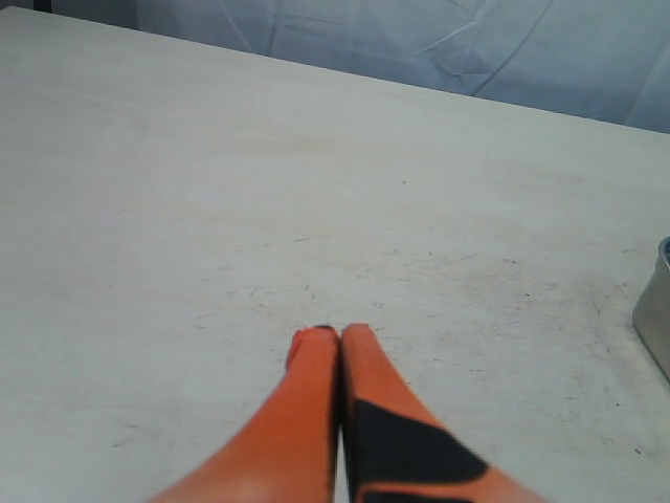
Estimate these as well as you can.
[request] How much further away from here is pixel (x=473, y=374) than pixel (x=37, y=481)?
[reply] 87 mm.
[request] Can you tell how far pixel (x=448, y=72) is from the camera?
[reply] 710 mm.
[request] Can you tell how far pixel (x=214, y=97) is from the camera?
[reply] 535 mm.
